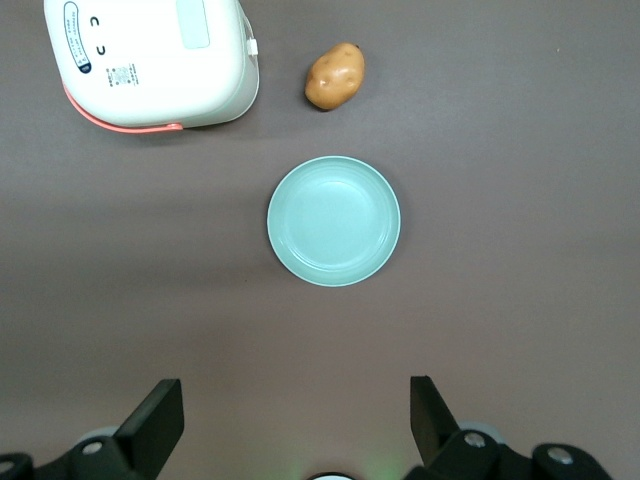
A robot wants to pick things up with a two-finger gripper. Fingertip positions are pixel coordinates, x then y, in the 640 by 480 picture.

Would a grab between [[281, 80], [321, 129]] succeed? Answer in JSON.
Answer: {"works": false, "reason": "misses"}

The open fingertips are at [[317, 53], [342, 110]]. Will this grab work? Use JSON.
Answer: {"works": true}

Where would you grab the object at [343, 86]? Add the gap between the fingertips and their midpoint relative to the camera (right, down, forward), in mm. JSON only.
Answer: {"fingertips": [[316, 51], [355, 104]], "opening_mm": 87, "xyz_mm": [16, -223, 528]}

